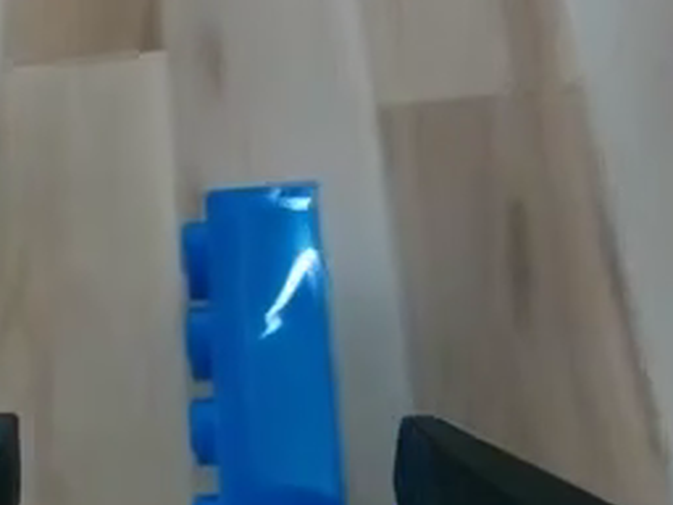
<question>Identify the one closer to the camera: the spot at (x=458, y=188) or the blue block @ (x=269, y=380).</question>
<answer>The blue block @ (x=269, y=380) is nearer.</answer>
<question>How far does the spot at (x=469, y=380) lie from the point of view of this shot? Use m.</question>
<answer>Approximately 0.176 meters.</answer>
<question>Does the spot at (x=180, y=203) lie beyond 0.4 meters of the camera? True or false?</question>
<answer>False</answer>
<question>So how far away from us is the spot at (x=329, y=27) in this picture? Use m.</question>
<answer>It's 0.199 meters away.</answer>
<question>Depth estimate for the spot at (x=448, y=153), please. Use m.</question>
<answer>The camera is 0.191 meters from the spot at (x=448, y=153).</answer>
